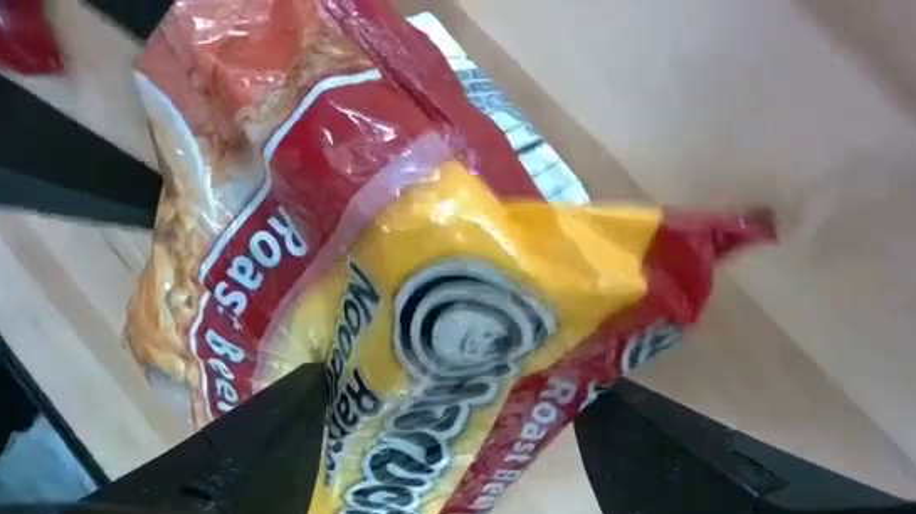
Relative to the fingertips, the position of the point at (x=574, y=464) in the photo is lower.
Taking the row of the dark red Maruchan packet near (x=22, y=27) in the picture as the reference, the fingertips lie below it.
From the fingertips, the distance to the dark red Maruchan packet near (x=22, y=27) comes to 175 millimetres.
